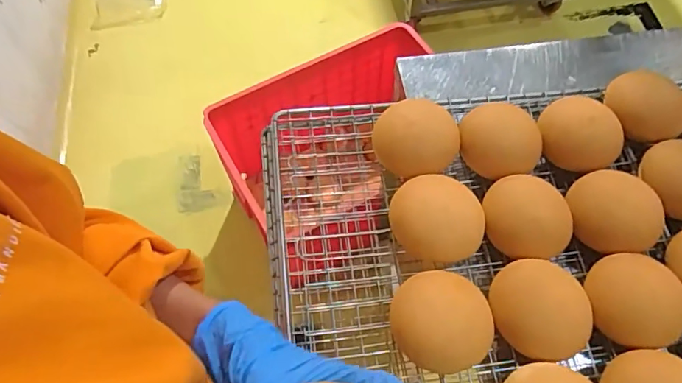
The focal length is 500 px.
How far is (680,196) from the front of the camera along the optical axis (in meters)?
0.565

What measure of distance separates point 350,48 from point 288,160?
2.764 ft

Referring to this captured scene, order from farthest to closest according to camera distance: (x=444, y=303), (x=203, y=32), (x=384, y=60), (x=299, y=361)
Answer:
1. (x=203, y=32)
2. (x=384, y=60)
3. (x=444, y=303)
4. (x=299, y=361)

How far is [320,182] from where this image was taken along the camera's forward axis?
1.940 feet

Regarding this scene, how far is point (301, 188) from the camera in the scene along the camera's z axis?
0.585m

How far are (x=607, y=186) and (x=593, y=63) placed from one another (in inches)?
11.46

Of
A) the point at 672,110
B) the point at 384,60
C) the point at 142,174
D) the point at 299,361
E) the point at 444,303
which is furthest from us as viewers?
the point at 142,174

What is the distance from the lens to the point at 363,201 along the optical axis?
0.579 meters

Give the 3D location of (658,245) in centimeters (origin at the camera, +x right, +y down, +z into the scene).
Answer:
(35.6, 6.1, 55.8)

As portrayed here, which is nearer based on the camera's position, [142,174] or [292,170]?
[292,170]

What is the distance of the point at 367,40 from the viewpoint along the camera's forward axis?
1368 mm

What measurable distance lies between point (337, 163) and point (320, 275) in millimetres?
141

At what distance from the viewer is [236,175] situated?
3.981ft

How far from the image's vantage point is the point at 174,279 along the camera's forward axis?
0.383m

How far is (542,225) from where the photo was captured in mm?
525

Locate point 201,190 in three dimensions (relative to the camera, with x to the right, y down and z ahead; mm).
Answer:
(-442, -4, 1579)

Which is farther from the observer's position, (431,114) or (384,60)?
(384,60)

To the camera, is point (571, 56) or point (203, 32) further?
point (203, 32)

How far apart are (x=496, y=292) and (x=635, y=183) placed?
0.655 ft

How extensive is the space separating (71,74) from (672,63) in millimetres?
1733

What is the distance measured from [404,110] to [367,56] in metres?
0.833

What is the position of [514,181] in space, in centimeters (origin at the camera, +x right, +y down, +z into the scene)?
(19.1, -1.1, 54.9)

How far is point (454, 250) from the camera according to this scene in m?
0.531
